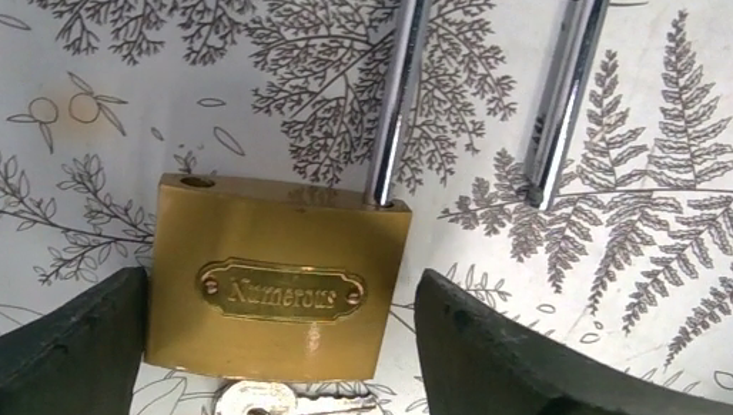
camera to the point at (591, 218) distance pls
Round it. Tell me briefly.
The point at (591, 218) sits 16 cm from the camera.
At what distance from the camera does the point at (529, 91) appear? Round it. Answer in a sentence.
The point at (529, 91) appears at a camera distance of 15 cm.
Can you tell how far the point at (208, 378) is from the camera? Round it. Answer in a sentence.
The point at (208, 378) appears at a camera distance of 16 cm.
Using depth, how far is the point at (208, 378) from the point at (529, 91)? Round it. Answer in a sentence.
A straight line from the point at (208, 378) to the point at (529, 91) would be 11 cm long.
If I drew a straight line from the point at (428, 178) to the point at (623, 328), how long would it be? Round it. Answer in a sentence.
The distance of the point at (428, 178) from the point at (623, 328) is about 7 cm.
Tell me the distance from the viewpoint to the point at (216, 161). Round it. Answer in a sentence.
The distance between the lens and the point at (216, 161) is 14 cm.
What's the camera depth reading for the point at (44, 177)? Round it. Answer in a sentence.
Relative to the camera, the point at (44, 177) sits at a depth of 13 cm.
